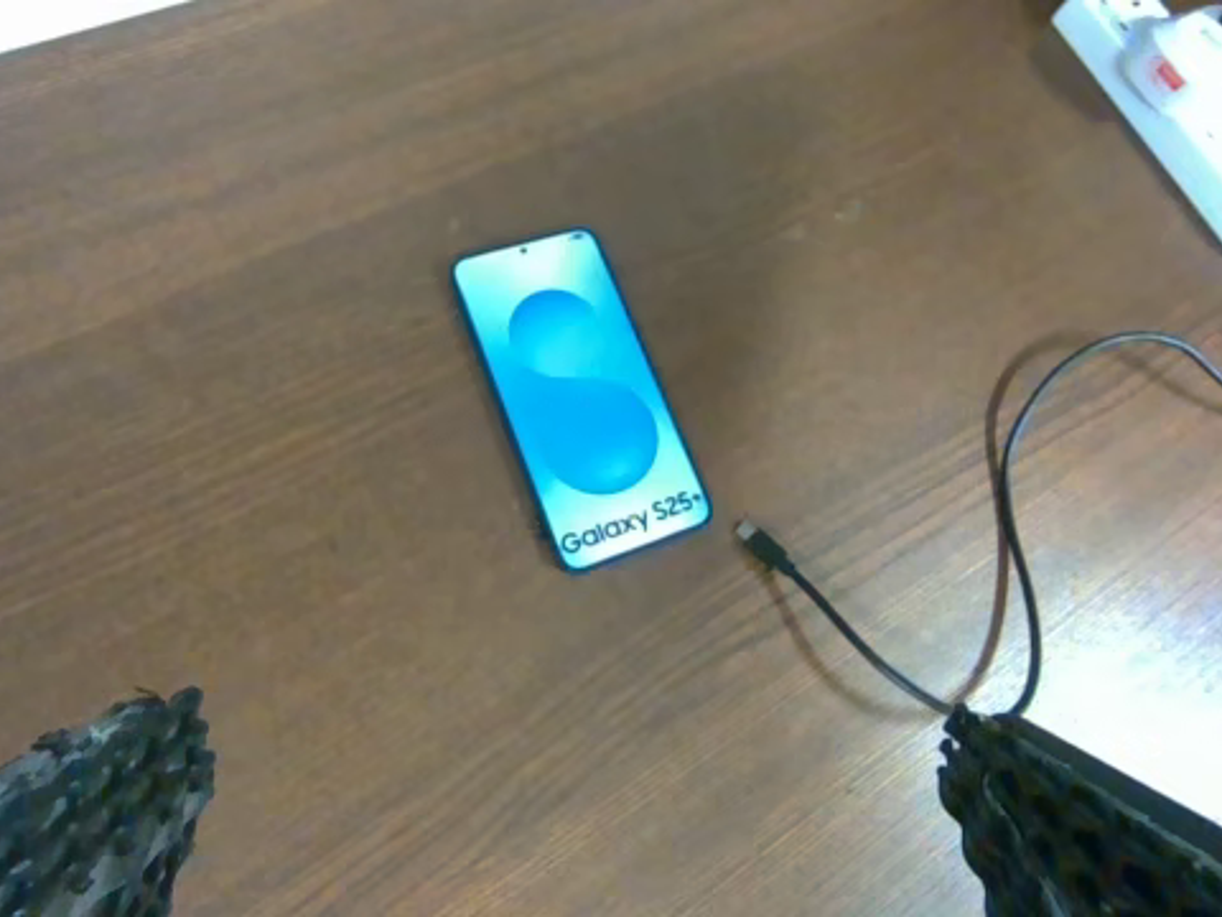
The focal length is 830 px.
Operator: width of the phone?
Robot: 7.3 cm
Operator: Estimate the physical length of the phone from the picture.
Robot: 15.6 cm
